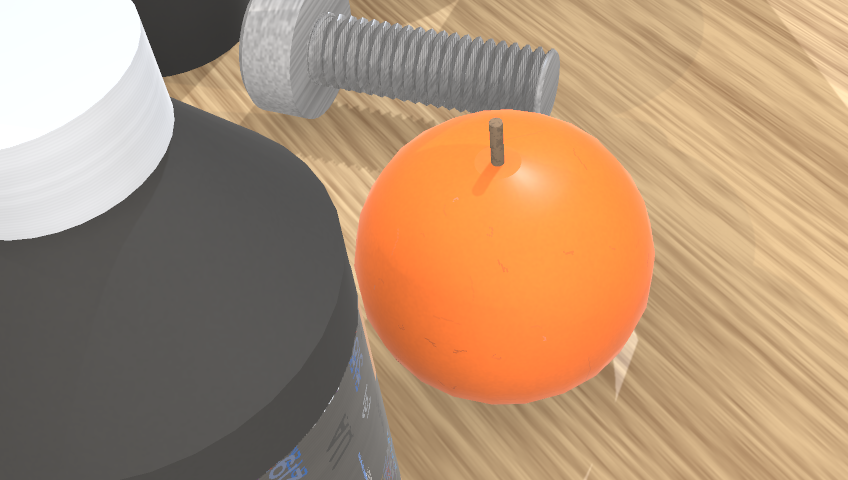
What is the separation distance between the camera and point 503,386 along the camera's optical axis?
0.643ft

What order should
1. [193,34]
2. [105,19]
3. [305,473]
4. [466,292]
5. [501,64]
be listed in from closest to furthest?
[105,19], [305,473], [466,292], [501,64], [193,34]

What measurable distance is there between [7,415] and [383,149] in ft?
0.55

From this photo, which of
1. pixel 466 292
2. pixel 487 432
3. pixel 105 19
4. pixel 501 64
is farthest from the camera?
pixel 501 64

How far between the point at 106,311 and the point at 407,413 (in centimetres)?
11.7

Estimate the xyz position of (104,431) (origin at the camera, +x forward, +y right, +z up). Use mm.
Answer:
(119, -37, -22)

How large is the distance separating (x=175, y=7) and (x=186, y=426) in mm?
190

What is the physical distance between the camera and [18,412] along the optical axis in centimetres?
11.9

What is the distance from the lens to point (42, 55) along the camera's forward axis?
0.360 ft

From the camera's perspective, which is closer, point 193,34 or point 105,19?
point 105,19

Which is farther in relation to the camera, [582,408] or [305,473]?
[582,408]

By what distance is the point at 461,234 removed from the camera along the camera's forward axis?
186 millimetres

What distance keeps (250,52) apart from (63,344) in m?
0.16

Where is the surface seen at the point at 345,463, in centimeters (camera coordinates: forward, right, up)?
(15.2, -1.2, -3.3)

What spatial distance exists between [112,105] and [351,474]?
0.238 feet

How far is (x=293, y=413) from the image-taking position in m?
0.13

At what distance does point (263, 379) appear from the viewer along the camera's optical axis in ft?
0.41

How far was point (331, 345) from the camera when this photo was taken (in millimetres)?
135

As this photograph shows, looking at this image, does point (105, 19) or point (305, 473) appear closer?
point (105, 19)

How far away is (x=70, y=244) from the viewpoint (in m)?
0.11

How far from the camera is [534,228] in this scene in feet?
0.61

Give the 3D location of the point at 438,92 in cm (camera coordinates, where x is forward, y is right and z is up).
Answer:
(26.0, 0.4, 3.7)
